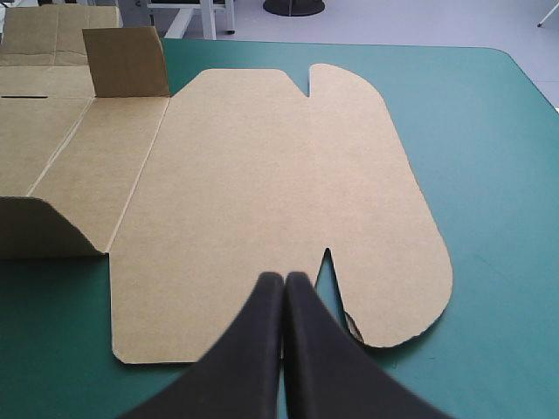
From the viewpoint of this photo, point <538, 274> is 352 mm away.
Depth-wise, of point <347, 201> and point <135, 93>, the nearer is point <347, 201>.
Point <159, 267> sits 341 mm from the camera.
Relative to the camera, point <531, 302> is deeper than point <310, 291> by 228 mm.
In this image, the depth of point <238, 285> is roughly 330 mm.
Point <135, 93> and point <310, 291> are 500 mm apart.
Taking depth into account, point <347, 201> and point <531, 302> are 166 mm apart.
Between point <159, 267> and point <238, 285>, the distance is 65 mm.
